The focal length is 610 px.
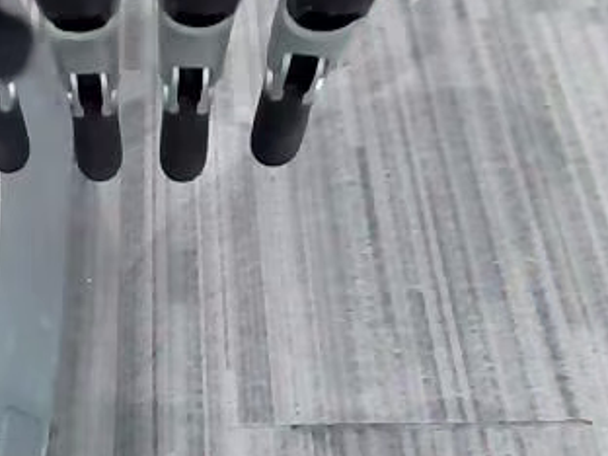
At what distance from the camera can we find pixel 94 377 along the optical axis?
21.72 inches

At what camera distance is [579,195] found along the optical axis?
648 millimetres

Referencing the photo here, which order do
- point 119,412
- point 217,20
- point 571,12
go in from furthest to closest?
point 571,12
point 119,412
point 217,20

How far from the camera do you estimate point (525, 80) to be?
72.6 centimetres

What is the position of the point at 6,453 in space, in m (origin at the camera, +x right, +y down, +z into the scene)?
(-0.222, 0.169, 0.412)

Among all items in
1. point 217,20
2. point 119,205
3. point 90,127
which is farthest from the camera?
point 119,205

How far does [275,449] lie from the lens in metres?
0.524

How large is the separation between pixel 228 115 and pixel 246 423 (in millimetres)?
357

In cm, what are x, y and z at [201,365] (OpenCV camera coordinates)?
(-9.5, 13.0, 55.9)

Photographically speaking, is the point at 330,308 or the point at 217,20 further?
the point at 330,308

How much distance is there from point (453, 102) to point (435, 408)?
333 mm

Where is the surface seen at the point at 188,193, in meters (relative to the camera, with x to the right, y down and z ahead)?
(-0.125, -0.038, 0.658)

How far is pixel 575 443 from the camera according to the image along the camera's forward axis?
532mm

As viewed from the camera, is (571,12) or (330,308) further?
(571,12)

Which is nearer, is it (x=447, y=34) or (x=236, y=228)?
(x=236, y=228)

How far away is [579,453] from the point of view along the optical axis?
20.78 inches

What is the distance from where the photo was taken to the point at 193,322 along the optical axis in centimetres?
58.1

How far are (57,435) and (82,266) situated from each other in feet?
0.592

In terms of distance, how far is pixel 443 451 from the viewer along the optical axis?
527 millimetres

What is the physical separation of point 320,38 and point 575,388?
50.4 centimetres

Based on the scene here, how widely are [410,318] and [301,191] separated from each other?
17.2 centimetres

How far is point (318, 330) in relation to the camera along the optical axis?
57.7cm

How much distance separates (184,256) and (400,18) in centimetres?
39.1
